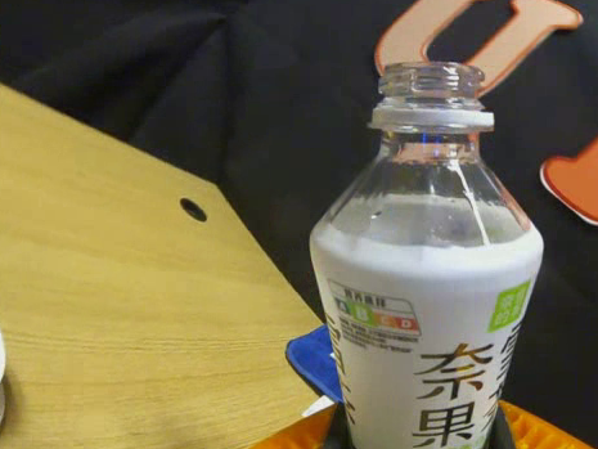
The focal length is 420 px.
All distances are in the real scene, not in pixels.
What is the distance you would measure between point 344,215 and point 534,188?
0.43 m

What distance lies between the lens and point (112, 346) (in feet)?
1.04

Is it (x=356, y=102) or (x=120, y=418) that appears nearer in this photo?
(x=120, y=418)

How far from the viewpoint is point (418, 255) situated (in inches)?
2.88

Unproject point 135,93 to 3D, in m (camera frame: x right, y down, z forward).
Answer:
(-0.377, -0.315, 0.819)

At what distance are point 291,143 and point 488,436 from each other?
62.7 cm

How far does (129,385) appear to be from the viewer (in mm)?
291

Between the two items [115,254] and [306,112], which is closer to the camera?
[115,254]

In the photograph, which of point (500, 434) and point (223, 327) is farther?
point (223, 327)

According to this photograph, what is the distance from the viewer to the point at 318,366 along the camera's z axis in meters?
0.46

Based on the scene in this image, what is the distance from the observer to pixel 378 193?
0.09m

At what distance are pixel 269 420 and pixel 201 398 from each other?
0.07m

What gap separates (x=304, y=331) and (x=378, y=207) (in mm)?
490

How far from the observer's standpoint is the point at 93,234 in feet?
1.41

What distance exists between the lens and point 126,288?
0.40m

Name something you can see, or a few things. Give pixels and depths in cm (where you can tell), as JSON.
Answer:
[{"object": "blue cloth", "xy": [313, 362], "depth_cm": 46.2}, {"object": "uncapped water bottle", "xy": [426, 336]}]

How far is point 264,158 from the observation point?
715 millimetres

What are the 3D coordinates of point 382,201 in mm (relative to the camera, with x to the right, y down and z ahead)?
(17, -5, 83)
